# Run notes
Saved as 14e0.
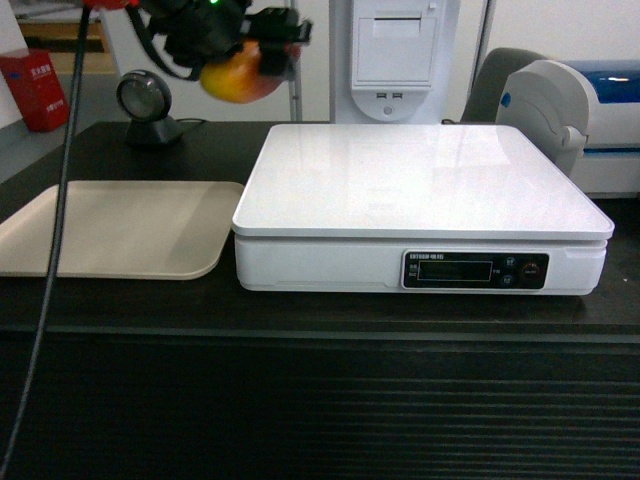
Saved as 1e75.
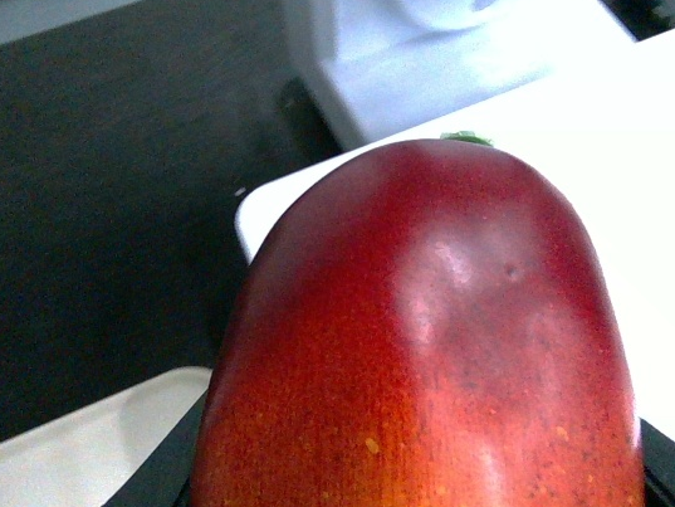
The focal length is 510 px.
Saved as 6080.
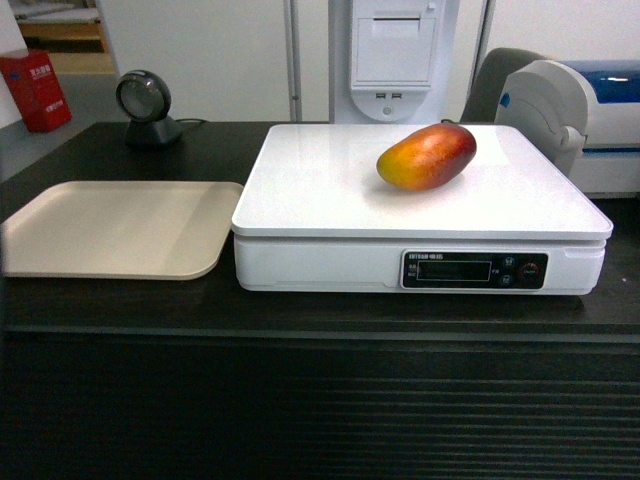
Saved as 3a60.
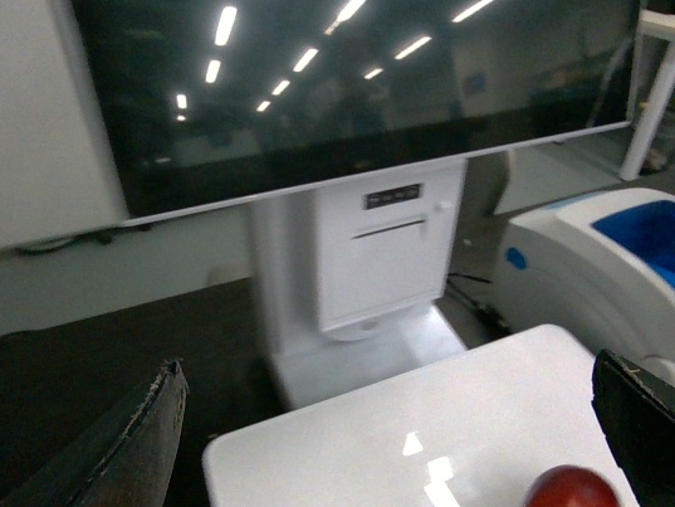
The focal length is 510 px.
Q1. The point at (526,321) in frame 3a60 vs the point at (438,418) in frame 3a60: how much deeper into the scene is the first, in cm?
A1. The point at (526,321) in frame 3a60 sits 12.1 cm further back.

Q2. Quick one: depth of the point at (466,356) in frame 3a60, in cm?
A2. Around 47.7 cm.

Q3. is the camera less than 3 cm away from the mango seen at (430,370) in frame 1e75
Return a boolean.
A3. False

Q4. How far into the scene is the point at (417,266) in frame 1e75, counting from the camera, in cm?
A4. Looks like 6.7 cm.

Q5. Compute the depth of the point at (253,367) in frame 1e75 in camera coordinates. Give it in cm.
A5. Its depth is about 6.8 cm.

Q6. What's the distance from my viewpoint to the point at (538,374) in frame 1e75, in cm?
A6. Its depth is about 6.2 cm.

